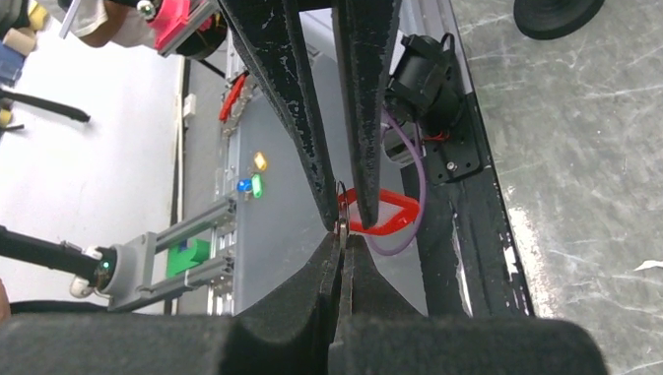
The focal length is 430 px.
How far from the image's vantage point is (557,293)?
42.2 centimetres

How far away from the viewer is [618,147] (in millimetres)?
425

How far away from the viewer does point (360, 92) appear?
109 mm

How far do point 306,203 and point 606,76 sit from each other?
0.47 metres

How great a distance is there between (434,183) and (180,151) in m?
2.59

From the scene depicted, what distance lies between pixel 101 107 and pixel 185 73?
2.551ft

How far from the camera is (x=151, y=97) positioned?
2.94 metres

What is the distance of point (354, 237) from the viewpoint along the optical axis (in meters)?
0.14

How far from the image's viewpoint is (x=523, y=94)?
20.32 inches

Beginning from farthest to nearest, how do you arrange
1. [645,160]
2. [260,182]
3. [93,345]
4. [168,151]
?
1. [168,151]
2. [260,182]
3. [645,160]
4. [93,345]

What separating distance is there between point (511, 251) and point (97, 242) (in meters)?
2.34

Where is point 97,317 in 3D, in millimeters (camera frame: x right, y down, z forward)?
(-18, 10, 35)

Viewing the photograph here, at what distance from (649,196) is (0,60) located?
294.5 cm

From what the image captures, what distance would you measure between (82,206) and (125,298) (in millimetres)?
1618

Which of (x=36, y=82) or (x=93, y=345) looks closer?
(x=93, y=345)

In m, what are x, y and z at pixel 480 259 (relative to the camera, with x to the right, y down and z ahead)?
(0.174, 0.084, 0.488)

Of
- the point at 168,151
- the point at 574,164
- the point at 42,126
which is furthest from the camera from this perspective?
the point at 168,151

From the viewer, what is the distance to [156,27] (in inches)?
52.14

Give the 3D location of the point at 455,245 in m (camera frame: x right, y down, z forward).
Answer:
(0.152, 0.071, 0.511)

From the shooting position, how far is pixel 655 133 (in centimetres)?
40.5

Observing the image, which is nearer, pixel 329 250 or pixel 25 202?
pixel 329 250

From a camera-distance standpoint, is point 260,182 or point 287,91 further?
point 260,182

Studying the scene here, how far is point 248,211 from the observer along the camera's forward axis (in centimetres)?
82.7
